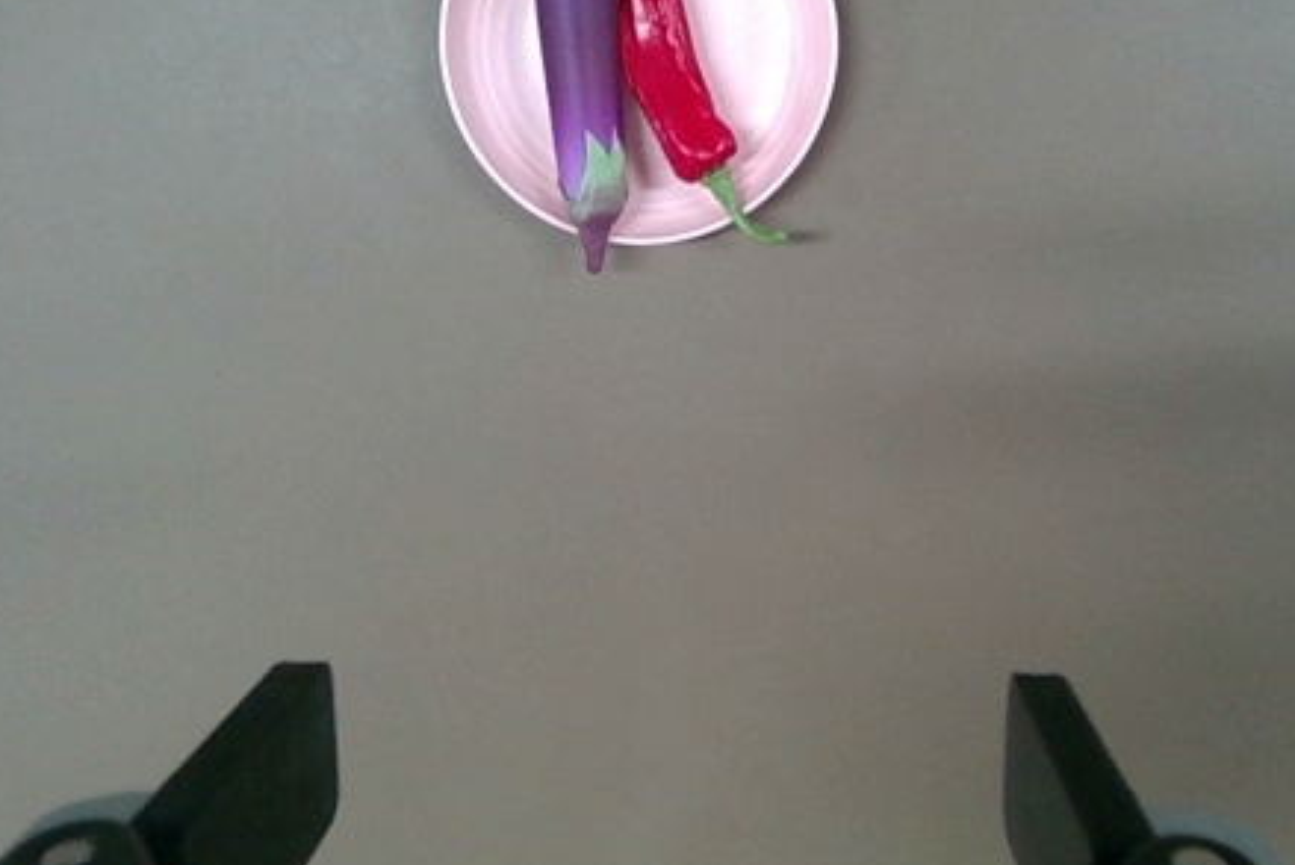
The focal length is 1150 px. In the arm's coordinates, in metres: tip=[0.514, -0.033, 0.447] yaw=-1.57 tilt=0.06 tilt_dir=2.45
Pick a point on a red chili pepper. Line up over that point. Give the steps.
Red chili pepper: pixel (659, 45)
Where the gripper would land: (755, 313)
Gap right in the picture ≈ -0.043 m
Gap up in the picture ≈ 0.137 m
Picture right, in the arm's axes = (cos(yaw), sin(yaw)) = (cos(-1.57), sin(-1.57)) = (0.001, -1.000)
Picture up, in the arm's axes = (-sin(yaw), cos(yaw)) = (1.000, 0.001)
Move = gap right · picture right + gap up · picture up = -0.043 · (0.001, -1.000) + 0.137 · (1.000, 0.001) = (0.137, 0.043) m
New position = tip + move = (0.514, -0.033) + (0.137, 0.043) = (0.651, 0.010) m
Distance to move = √(0.137² + 0.043²) = 0.144 m
Lined up already (within 0.02 m)? 0.144 ≥ 0.02, so no
